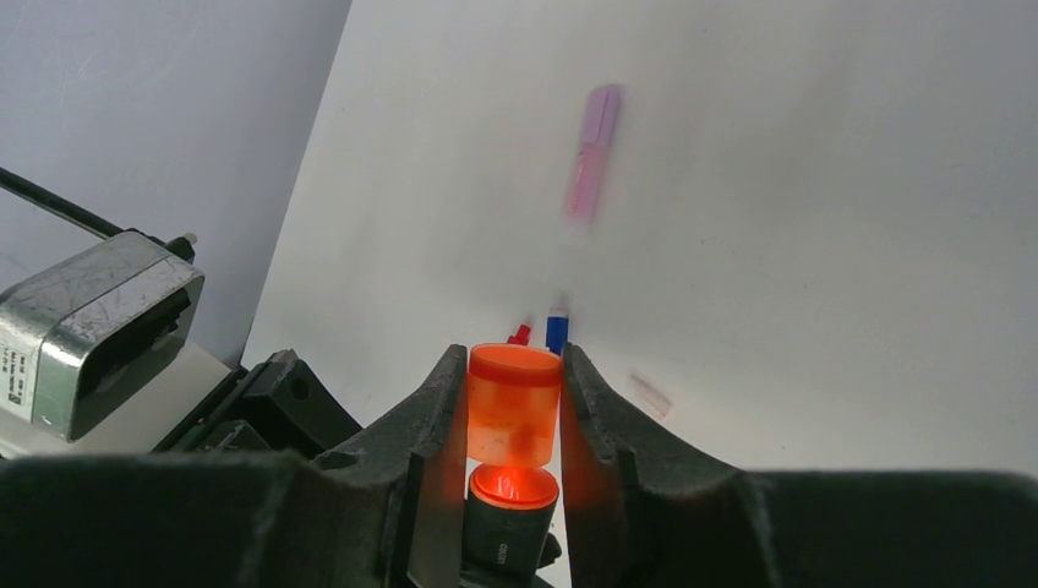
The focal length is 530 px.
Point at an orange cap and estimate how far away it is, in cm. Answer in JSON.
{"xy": [517, 489], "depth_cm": 15.7}
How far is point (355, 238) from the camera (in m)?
0.548
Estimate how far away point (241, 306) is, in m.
0.687
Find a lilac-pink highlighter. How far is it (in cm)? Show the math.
Pixel: (604, 101)
Edges: (575, 236), (607, 86)
Apparent size = √((607 - 575)² + (236 - 86)²) = 153 px
True size ≈ 11.5 cm
Depth = focal length × true size / apparent size = 530 × 11.5 / 153 = 39.8 cm
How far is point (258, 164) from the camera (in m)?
0.653
